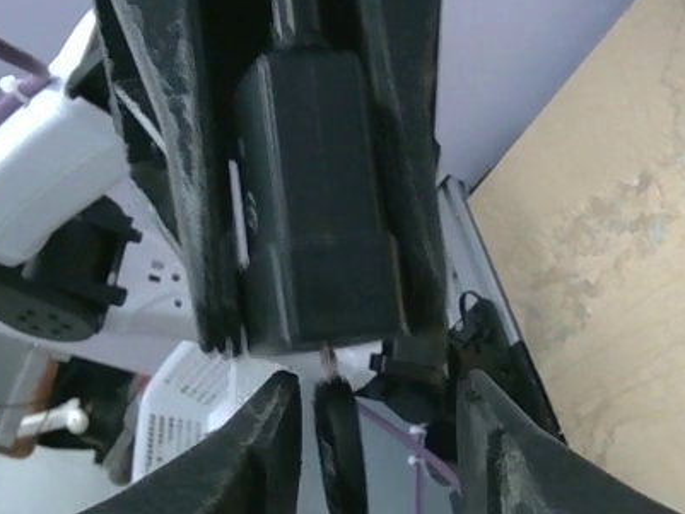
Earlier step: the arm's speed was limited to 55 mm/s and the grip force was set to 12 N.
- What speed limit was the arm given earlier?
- 55 mm/s
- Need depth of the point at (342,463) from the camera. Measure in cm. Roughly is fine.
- 13 cm
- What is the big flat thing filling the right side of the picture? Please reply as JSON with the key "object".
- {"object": "a pale tan surface with worn, blotchy patches"}
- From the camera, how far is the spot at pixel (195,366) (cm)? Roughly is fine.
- 112 cm
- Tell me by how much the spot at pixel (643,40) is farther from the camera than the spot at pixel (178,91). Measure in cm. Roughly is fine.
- 52 cm
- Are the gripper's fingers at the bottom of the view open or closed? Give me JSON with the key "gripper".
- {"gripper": "open"}
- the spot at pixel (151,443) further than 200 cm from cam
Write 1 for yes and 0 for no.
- 0
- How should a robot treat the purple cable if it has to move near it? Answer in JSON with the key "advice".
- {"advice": "Move slowly around it and avoid snagging, pulling or pinching it."}
